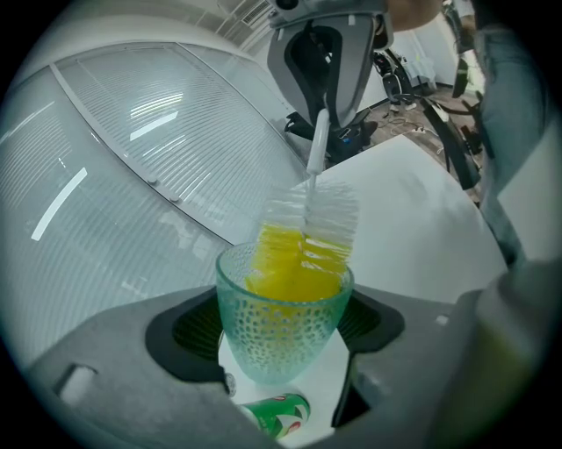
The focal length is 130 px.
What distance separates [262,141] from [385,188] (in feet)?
2.932

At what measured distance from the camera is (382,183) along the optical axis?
0.943 feet

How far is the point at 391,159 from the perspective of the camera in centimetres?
29.8

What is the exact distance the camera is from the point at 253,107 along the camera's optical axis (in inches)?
37.26

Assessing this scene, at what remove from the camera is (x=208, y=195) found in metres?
0.485

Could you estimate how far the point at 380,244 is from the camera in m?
0.221

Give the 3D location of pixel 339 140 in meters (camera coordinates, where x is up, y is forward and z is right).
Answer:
(0.751, 1.068, 0.536)

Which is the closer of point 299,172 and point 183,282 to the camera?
point 183,282

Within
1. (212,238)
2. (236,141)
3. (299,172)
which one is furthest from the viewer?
(299,172)

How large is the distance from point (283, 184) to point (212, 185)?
1.740 ft

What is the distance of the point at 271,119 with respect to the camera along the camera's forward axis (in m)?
1.136

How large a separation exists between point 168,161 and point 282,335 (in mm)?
602

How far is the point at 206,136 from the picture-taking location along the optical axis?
53.7 centimetres

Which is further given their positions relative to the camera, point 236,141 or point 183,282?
point 236,141

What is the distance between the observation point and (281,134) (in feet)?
3.868

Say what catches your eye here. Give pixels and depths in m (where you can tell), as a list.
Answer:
- brush (307,229)
- dimpled teal cup (284,330): 0.047 m

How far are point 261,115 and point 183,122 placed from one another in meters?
0.796

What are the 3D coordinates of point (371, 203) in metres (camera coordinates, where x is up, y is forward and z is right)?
(0.044, 0.284, 0.218)
